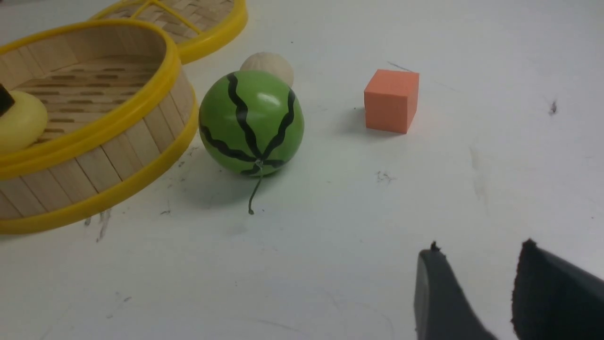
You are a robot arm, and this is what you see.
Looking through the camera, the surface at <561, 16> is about four hundred six millimetres away.
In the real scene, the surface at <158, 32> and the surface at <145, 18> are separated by one hundred forty millimetres, point to point.
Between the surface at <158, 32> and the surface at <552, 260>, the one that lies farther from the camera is the surface at <158, 32>.
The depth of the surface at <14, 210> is three hundred six millimetres.
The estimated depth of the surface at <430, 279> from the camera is ninety-five millimetres.
